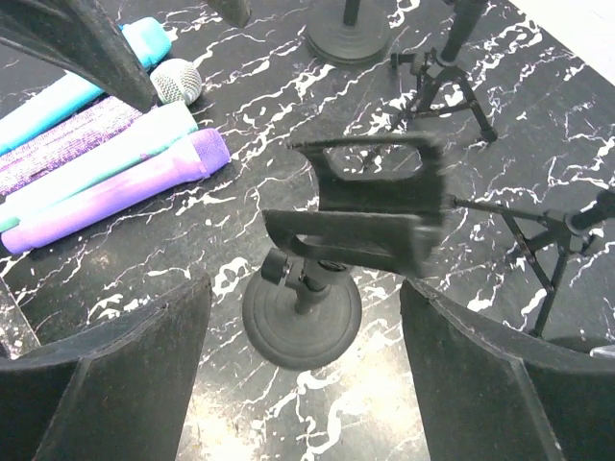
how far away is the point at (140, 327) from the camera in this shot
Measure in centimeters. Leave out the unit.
9.1

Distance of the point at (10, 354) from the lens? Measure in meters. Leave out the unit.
0.355

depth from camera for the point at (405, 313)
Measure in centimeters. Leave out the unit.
13.9

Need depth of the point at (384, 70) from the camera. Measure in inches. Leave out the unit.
18.5

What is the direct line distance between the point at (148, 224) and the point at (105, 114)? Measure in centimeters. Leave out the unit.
12.7

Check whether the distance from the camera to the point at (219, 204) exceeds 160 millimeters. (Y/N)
Y

